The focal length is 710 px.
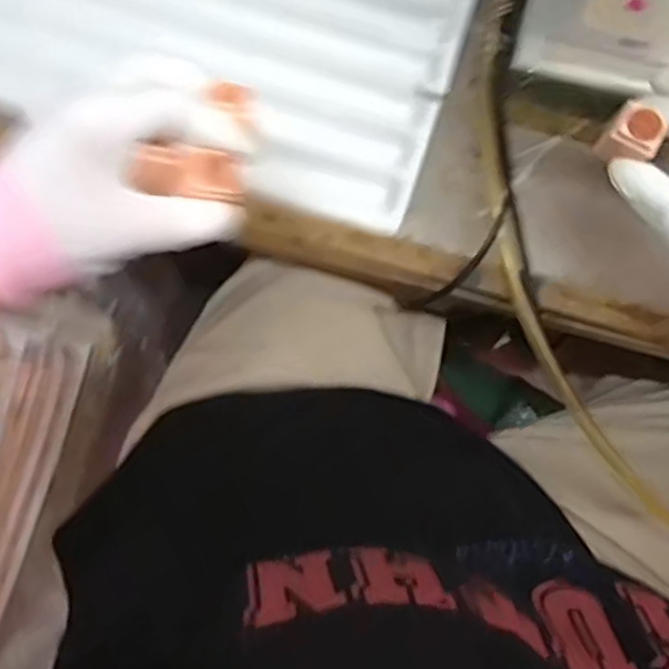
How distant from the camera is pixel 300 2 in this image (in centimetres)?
45.8

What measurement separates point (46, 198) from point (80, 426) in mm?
405

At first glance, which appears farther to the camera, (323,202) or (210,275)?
(210,275)

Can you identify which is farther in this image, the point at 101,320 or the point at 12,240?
the point at 101,320

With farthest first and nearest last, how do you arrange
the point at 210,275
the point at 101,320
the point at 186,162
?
the point at 210,275 → the point at 101,320 → the point at 186,162

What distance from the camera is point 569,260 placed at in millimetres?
453

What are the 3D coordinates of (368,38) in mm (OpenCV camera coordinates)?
(23, -199, 450)

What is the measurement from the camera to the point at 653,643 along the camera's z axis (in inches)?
11.25

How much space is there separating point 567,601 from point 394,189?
239 mm

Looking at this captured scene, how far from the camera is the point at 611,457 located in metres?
0.44

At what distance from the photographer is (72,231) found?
0.27m

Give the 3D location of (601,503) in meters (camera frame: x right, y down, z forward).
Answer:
(0.181, 0.110, 0.527)

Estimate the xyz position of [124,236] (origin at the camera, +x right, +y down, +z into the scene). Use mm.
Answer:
(-87, -41, 286)

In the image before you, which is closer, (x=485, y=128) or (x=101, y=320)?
(x=485, y=128)

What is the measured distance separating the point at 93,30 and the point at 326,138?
0.588 feet

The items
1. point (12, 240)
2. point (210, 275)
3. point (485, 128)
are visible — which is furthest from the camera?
point (210, 275)

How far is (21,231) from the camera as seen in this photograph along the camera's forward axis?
0.870 ft

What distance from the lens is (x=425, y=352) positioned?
2.003 feet

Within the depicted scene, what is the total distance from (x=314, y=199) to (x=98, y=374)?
307 mm

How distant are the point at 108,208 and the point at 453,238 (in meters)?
0.23

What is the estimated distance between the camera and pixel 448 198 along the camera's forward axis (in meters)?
0.45

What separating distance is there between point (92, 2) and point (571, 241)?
1.178 ft

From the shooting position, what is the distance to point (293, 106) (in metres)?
0.45
